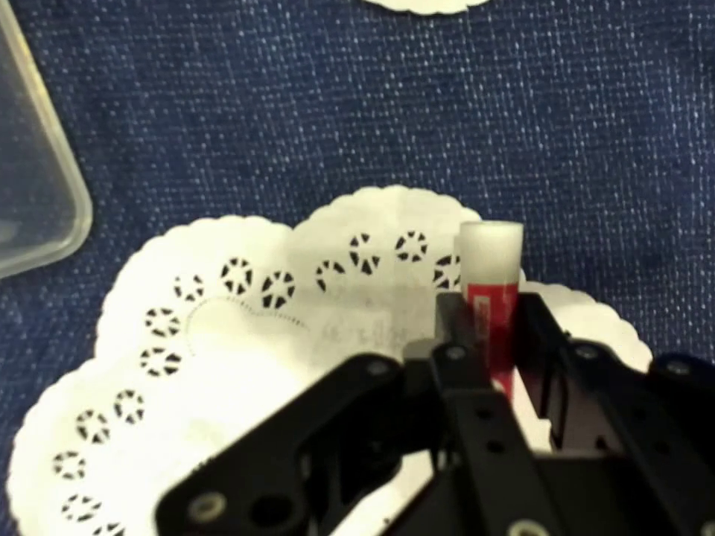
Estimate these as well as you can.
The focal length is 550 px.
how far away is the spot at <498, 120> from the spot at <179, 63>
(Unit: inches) 4 in
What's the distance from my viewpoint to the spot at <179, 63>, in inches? 7 in
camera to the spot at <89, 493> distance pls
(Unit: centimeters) 22 cm
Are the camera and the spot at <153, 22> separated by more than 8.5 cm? yes
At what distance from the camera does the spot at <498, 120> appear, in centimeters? 18 cm
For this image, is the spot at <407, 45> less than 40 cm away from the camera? yes
